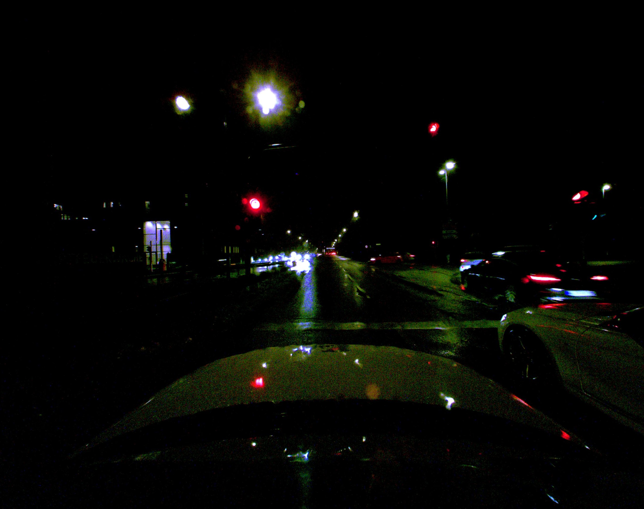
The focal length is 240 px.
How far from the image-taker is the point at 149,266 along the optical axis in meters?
27.1

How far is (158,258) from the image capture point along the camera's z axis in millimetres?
34680

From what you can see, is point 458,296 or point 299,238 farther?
point 299,238

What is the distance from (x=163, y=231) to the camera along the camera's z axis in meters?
28.6

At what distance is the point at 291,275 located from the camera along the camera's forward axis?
14753 millimetres

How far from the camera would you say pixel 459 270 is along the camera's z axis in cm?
1535

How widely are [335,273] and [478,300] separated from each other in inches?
437

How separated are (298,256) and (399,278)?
37.7 meters

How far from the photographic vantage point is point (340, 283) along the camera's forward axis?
1227cm

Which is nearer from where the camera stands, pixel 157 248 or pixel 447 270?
pixel 447 270

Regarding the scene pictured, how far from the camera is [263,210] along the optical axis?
8.77 meters

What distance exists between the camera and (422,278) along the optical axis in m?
13.5

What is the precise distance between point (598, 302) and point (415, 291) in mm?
7036

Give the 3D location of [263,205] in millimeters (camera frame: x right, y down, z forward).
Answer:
(-2322, -1741, 8899)

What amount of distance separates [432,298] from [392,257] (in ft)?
66.3

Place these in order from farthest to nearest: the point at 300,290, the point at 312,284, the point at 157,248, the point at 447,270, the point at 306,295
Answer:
the point at 157,248 > the point at 447,270 > the point at 312,284 > the point at 300,290 > the point at 306,295

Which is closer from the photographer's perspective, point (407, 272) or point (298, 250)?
point (407, 272)

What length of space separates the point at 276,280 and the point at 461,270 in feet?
38.3

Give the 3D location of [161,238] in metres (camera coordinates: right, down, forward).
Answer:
(-19.54, -1.64, 28.48)

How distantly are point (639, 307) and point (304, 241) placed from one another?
40.8 metres

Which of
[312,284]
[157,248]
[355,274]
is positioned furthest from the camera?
[157,248]

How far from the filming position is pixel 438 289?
380 inches

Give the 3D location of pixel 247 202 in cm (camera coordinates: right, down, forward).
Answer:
(-289, -184, 885)
